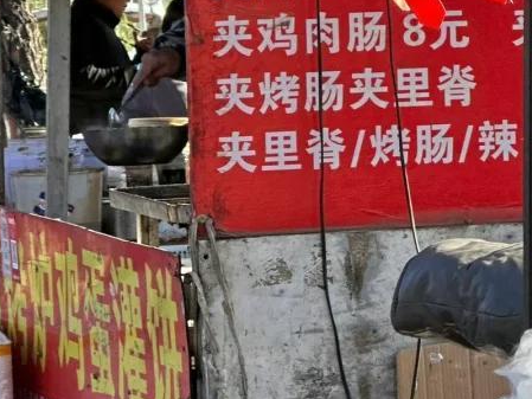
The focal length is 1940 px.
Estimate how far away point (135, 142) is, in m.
6.070
